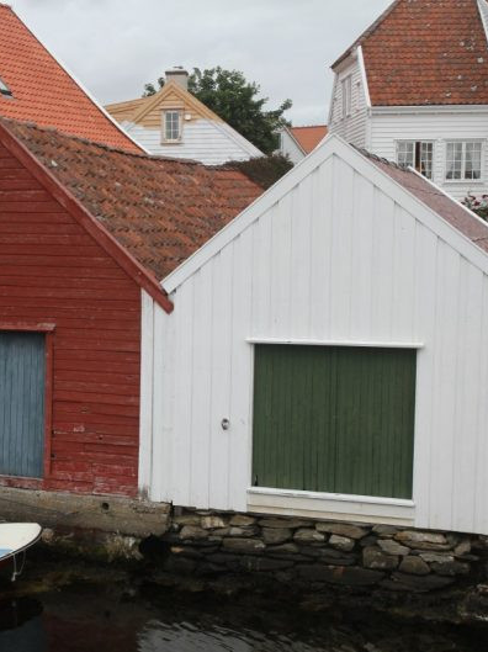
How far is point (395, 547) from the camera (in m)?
10.98
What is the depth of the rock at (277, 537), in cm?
1146.1
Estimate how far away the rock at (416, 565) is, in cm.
1086.7
